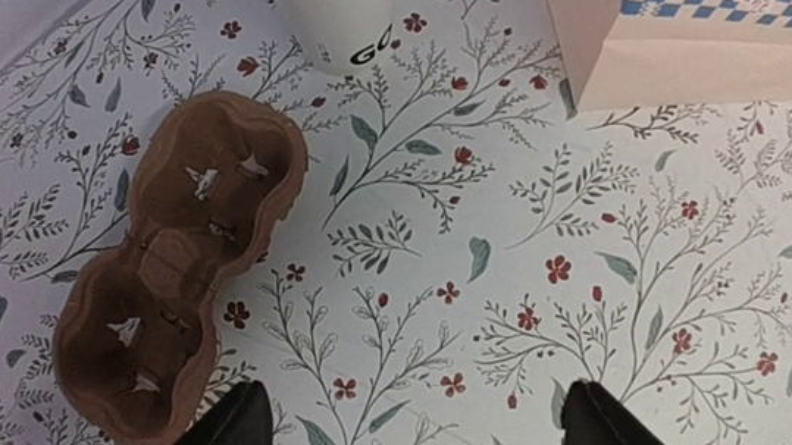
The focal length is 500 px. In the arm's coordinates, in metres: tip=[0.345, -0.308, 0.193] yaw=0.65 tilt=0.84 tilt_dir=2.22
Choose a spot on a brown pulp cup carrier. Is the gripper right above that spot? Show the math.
Brown pulp cup carrier: at (222, 169)
Spot straight below the gripper: (418, 374)
Offset right in the picture ≈ -0.128 m
Offset up in the picture ≈ 0.125 m
Picture right, in the arm's axes = (cos(yaw), sin(yaw)) = (cos(0.65), sin(0.65)) = (0.796, 0.605)
Picture up, in the arm's axes = (-sin(yaw), cos(yaw)) = (-0.605, 0.796)
Move = offset right × picture right + offset up × picture up = -0.128 × (0.796, 0.605) + 0.125 × (-0.605, 0.796) = (-0.178, 0.022) m
New position = tip + move = (0.345, -0.308) + (-0.178, 0.022) = (0.167, -0.286) m
Length of the move = √((-0.178)² + 0.022²) = 0.179 m
Lined up (within 0.02 m)? 0.179 ≥ 0.02, so no
